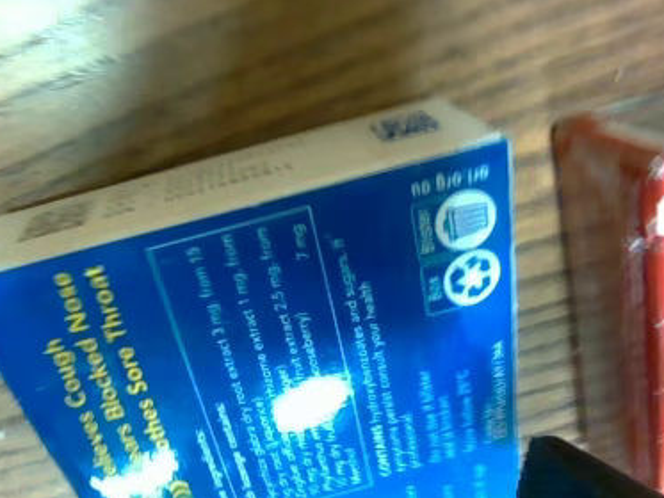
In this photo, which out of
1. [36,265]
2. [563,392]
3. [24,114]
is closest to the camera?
[36,265]

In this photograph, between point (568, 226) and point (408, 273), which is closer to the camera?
point (408, 273)

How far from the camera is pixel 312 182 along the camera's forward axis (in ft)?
0.252

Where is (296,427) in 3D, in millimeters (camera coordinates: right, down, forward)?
(-6, 28, 91)

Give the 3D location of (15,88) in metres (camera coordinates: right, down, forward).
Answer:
(-0.053, -0.027, 0.091)

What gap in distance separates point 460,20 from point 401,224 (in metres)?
0.043

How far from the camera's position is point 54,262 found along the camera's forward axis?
0.073m

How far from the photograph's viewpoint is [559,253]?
0.127 metres

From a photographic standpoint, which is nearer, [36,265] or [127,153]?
[36,265]

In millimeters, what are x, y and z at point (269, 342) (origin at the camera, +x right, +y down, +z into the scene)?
(-9, 14, 84)

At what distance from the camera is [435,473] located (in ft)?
0.335

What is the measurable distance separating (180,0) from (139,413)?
66mm

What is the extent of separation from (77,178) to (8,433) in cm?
6.5

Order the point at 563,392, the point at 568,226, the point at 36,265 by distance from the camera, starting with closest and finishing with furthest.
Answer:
1. the point at 36,265
2. the point at 568,226
3. the point at 563,392

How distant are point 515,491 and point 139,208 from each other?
0.083 meters

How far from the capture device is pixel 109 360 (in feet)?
0.262

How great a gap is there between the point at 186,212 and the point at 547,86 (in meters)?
0.071

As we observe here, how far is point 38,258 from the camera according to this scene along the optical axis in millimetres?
73

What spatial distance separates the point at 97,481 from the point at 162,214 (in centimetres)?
4.6

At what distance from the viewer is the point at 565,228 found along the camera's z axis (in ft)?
0.404

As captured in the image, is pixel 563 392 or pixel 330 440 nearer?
pixel 330 440

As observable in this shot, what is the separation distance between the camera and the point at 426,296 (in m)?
0.086

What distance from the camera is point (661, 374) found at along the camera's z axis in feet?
0.350
